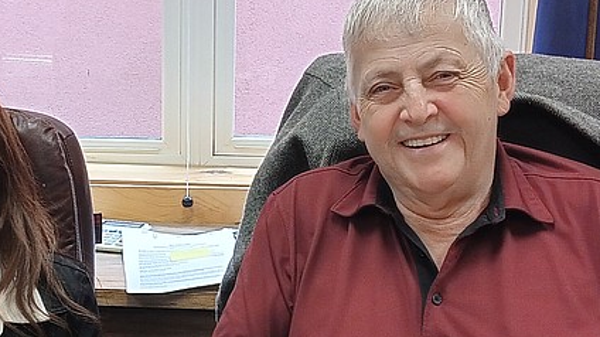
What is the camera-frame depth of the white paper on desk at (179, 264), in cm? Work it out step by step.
Edges: (122, 258), (232, 255)
Physical size across the line of sight: about 20.7 cm
Size in pixels = sqrt((232 - 122)^2 + (258 - 255)^2) = 110 px
Focal length: about 1210 px
Depth = focal length * physical size / size in pixels = 1210 * 20.7 / 110 = 227.7 cm
